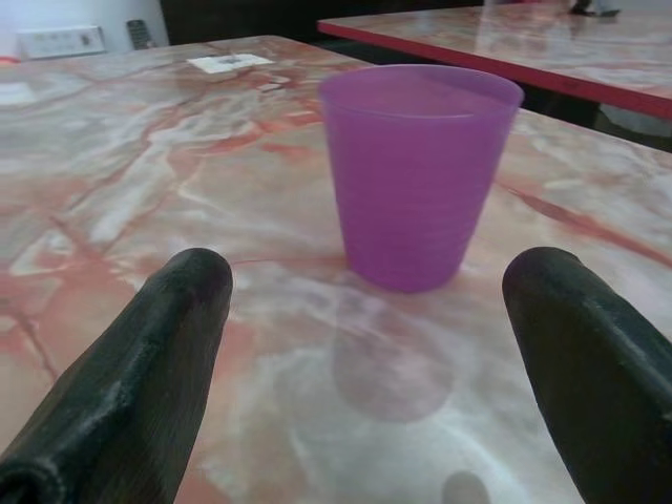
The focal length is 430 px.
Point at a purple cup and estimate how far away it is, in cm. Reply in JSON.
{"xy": [419, 173], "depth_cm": 14.3}
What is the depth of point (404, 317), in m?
0.174
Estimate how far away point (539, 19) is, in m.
0.830
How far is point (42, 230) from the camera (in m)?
0.233
